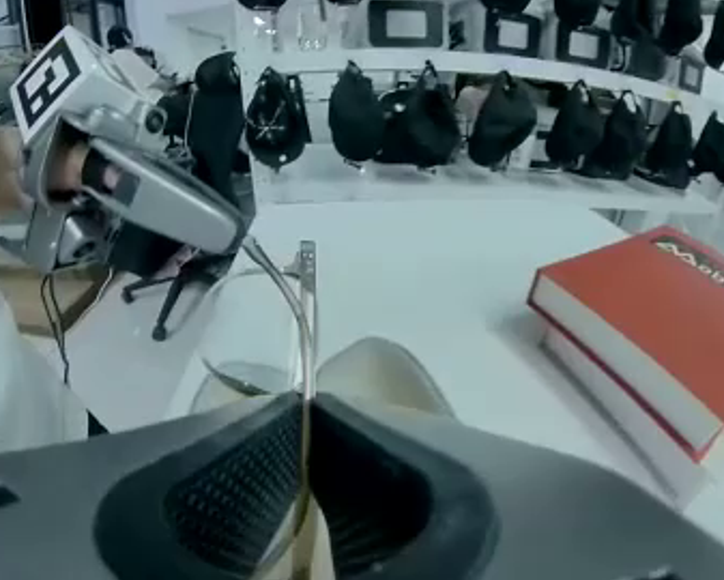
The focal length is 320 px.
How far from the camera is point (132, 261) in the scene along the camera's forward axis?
20.0 centimetres

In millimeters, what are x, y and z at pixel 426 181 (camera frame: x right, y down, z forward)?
(201, -322, 946)

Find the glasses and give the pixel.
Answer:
[308,299]

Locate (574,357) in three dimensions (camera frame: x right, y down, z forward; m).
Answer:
(0.160, 0.054, 0.230)

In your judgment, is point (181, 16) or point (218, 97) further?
point (181, 16)

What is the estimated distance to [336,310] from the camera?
1.028 feet

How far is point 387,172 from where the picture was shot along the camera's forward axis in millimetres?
981

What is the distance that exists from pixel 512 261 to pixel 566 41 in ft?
3.166

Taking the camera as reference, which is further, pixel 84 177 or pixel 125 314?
pixel 125 314

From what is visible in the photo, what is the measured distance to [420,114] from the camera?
28.73 inches

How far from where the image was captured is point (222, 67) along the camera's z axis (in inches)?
39.07

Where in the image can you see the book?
(690, 325)

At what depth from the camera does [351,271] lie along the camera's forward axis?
0.368m

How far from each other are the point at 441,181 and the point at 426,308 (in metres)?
0.744

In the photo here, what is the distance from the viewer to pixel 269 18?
600 mm

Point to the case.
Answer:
(383, 381)

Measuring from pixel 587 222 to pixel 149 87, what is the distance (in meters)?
1.961

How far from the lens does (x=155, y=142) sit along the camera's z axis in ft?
0.664

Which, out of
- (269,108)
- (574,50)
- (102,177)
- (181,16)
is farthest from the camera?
(181,16)

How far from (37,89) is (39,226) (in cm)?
9.5
